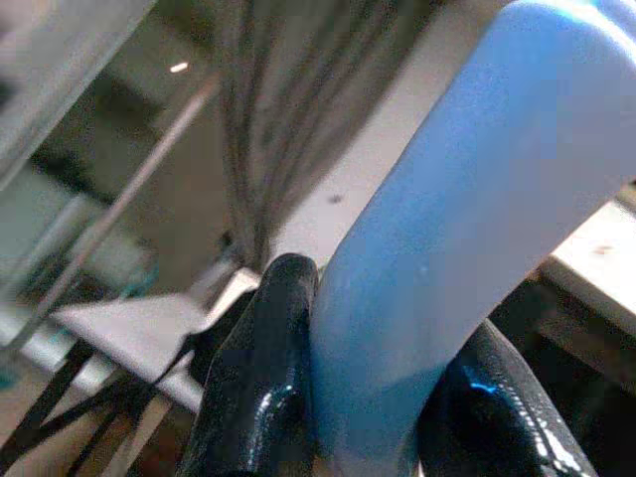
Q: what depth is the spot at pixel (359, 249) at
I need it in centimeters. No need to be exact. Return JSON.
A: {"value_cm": 6}
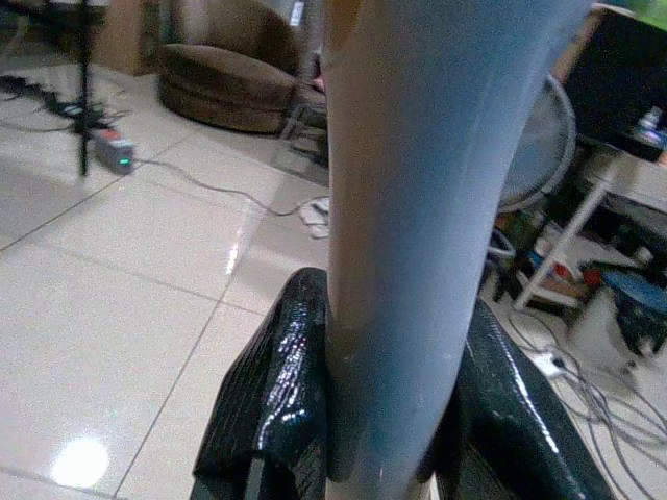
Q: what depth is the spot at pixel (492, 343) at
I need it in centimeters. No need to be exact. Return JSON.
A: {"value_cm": 6}
